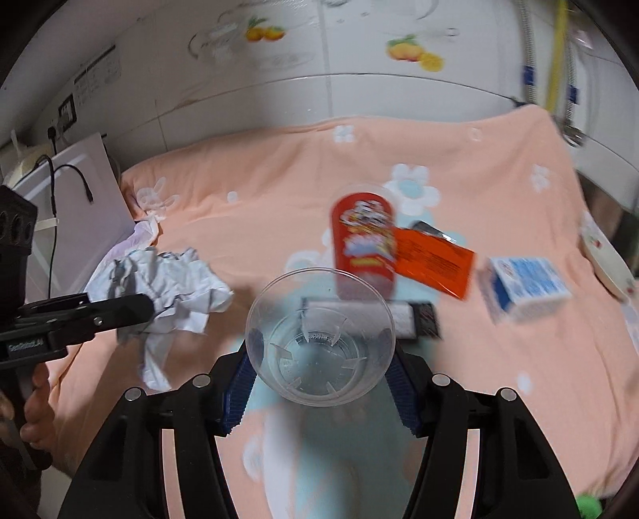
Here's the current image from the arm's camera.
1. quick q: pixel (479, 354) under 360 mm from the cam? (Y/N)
Y.
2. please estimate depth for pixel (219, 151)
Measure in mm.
It's 365 mm away.
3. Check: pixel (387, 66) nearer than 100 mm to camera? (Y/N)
N.
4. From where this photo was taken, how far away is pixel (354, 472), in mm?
The depth is 132 mm.
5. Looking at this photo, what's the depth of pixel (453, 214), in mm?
The depth is 349 mm.
